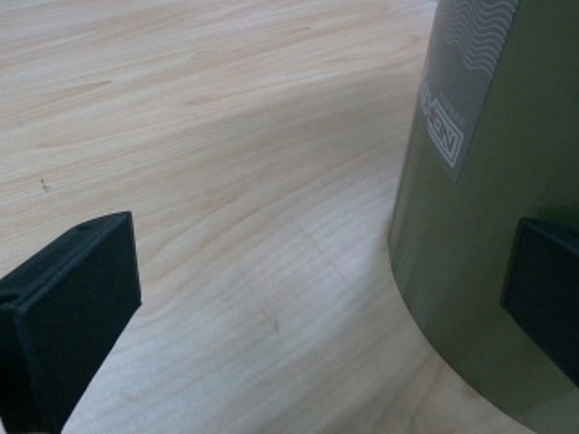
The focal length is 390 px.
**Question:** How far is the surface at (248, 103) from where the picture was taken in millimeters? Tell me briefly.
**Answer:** 260 mm, roughly.

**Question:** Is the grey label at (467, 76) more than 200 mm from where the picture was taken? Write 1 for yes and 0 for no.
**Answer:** 0

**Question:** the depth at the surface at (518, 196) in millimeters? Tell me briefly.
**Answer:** Roughly 91 mm from the viewpoint.

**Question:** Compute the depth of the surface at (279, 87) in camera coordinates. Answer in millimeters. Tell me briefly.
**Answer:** Maybe 275 mm.

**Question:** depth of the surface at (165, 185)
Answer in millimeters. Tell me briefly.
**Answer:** About 207 mm.

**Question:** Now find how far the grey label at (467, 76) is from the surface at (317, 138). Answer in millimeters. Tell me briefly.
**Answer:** It's about 149 mm.

